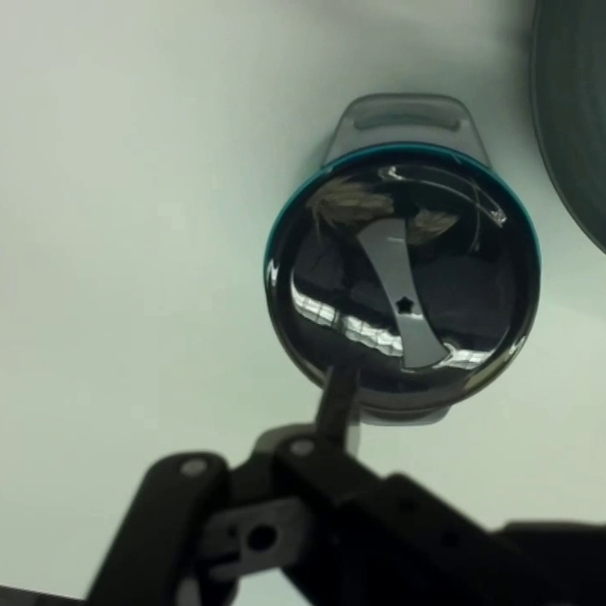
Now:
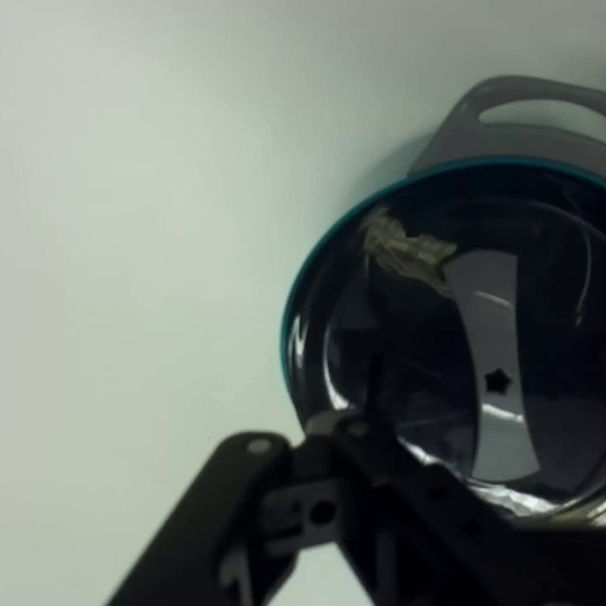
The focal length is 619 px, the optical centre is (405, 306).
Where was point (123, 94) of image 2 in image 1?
[112, 138]
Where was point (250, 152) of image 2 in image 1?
[213, 162]
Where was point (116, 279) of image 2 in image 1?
[135, 274]
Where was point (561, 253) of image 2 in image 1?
[427, 200]
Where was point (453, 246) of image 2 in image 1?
[356, 209]
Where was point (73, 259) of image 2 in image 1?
[101, 265]
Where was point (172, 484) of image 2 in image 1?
[210, 419]
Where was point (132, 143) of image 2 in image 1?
[126, 172]
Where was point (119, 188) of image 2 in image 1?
[124, 206]
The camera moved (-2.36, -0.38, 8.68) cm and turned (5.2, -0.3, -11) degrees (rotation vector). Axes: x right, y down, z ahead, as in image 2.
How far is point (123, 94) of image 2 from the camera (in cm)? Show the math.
Same point in image 1: (112, 138)
Lens distortion: small
With the camera's turn undone = (112, 138) rotated by (-5.2, 0.3, 11) degrees = (154, 146)
Parallax in y = 146 - 94 = 52 px
Pixels from centre = 146 - 306 = -160 px
Depth = (focal length * move down - pixels from centre * move ahead) / parallax = (619 * (-0.38) - (-160) * 8.68) / 52 = (-235.22 - (-1388.8)) / 52 = 1153.58 / 52 = 22.2 cm
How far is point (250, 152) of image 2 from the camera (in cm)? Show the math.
Same point in image 1: (213, 162)
Lens distortion: small
With the camera's turn undone = (213, 162) rotated by (-5.2, 0.3, 11) degrees = (245, 187)
Parallax in y = 187 - 152 = 35 px
Pixels from centre = 187 - 306 = -119 px
Depth = (focal length * move down - pixels from centre * move ahead) / parallax = (619 * (-0.38) - (-119) * 8.68) / 35 = (-235.22 - (-1032.92)) / 35 = 797.7 / 35 = 22.8 cm
